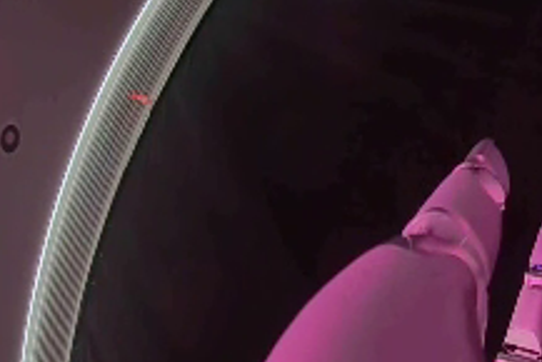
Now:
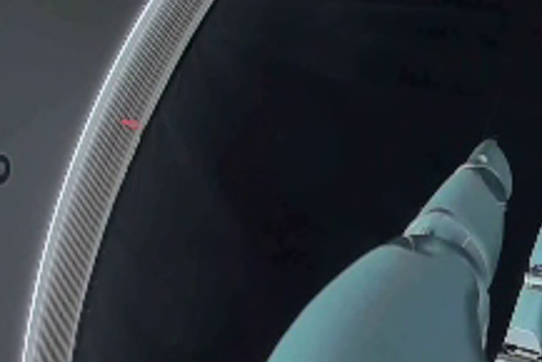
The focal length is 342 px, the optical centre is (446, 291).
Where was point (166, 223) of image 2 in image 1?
[173, 198]
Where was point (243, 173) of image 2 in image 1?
[252, 152]
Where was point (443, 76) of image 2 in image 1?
[453, 67]
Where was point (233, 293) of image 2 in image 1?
[239, 269]
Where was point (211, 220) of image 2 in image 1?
[219, 197]
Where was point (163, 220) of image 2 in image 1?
[170, 195]
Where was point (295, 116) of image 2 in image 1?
[306, 98]
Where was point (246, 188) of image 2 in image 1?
[255, 167]
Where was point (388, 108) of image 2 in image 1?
[398, 96]
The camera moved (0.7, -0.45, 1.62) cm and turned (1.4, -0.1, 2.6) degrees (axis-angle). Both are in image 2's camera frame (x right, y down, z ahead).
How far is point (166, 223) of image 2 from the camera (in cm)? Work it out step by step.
Match in image 1: (173, 198)
Lens distortion: too large to triangulate
Estimated depth ≈ 72.1 cm
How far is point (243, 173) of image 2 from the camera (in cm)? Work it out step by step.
Match in image 1: (252, 152)
Lens distortion: too large to triangulate
Estimated depth ≈ 68.3 cm
